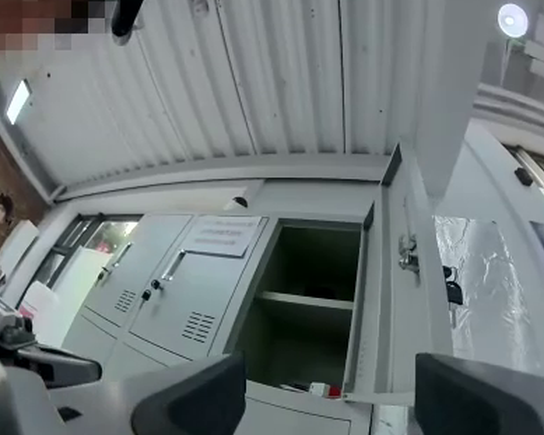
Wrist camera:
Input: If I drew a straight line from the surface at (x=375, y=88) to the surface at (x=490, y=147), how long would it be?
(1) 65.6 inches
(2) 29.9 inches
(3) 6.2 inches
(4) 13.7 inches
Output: 1
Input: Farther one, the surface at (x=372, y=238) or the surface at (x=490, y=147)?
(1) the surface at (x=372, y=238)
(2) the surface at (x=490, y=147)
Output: 2
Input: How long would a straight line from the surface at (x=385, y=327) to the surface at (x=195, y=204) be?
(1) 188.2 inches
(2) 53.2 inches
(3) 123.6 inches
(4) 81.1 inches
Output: 4
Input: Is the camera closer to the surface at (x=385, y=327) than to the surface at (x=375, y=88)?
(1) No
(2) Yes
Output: 2
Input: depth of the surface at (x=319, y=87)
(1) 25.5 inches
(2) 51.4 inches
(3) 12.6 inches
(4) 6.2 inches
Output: 2
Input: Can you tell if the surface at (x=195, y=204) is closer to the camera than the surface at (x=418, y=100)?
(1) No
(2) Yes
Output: 1
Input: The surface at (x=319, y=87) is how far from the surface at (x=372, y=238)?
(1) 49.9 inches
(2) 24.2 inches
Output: 1
